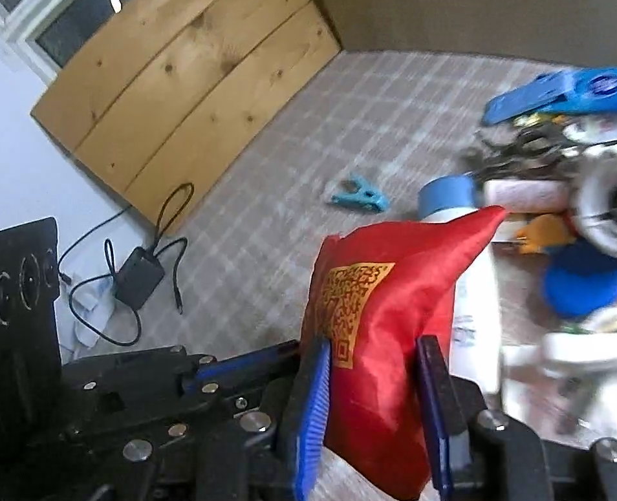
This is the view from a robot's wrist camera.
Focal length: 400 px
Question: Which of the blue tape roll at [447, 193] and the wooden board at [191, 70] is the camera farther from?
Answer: My answer is the wooden board.

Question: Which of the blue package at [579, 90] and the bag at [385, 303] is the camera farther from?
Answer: My answer is the blue package.

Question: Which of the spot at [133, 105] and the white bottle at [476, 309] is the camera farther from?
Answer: My answer is the spot at [133, 105].

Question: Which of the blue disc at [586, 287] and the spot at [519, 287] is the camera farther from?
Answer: My answer is the spot at [519, 287].

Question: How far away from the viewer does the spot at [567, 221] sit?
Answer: The spot at [567, 221] sits about 19.5cm away.

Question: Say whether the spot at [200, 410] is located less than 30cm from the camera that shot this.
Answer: yes

